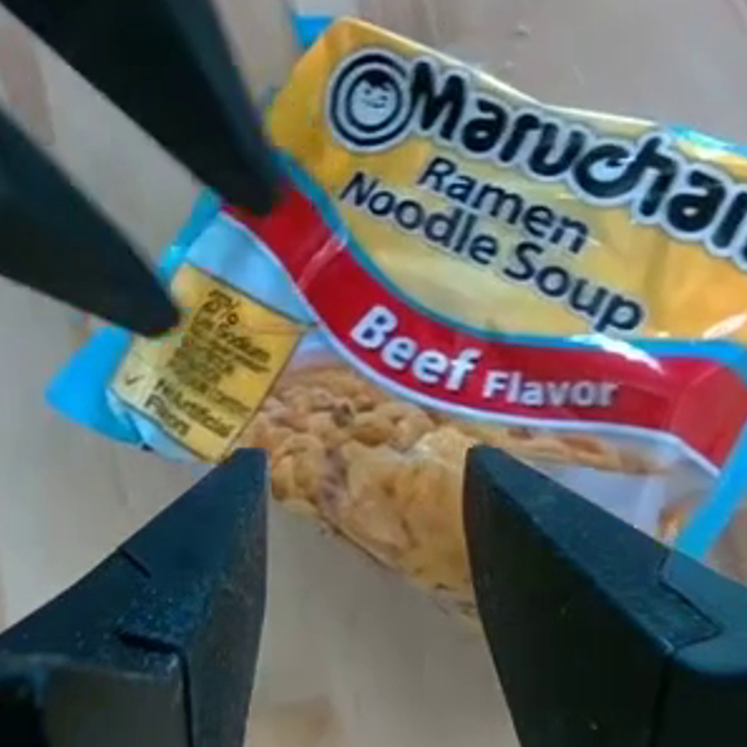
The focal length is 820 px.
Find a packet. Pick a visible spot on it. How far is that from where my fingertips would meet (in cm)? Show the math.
Where the fingertips would meet: pixel (385, 497), depth ≈ 10.9 cm
Packet: pixel (567, 285), depth ≈ 15.3 cm
Ahead = object depth − fingertip depth = 15.3 − 10.9 = 4.4 cm
Right of the fingertips ≈ 3.8 cm
Down from the fingertips ≈ -3.2 cm
Straight-line distance = √(ahead² + right² + down²) = √(4.4² + 3.8² + (-3.2)²) = 6.6 cm
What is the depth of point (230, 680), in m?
0.072
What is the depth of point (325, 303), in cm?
17.0
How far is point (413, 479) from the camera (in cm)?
15.1
